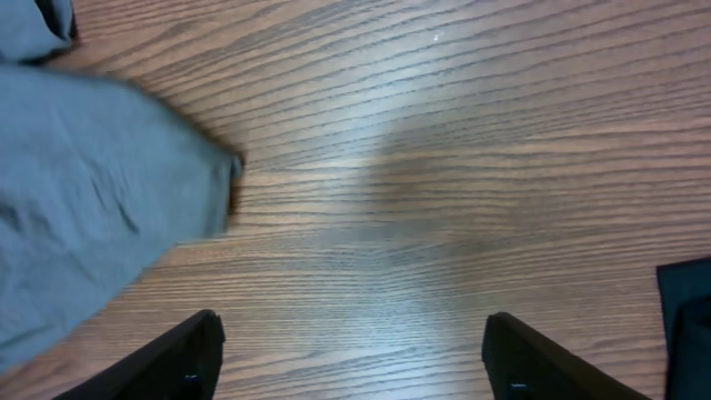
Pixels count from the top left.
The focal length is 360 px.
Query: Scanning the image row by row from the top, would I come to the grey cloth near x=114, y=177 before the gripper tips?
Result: yes
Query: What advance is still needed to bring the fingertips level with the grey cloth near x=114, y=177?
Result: 20.8 centimeters
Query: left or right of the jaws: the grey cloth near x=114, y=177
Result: left
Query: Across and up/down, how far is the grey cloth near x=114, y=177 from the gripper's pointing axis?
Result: left 20.1 centimeters, down 3.8 centimeters
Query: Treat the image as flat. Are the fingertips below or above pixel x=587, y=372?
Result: above
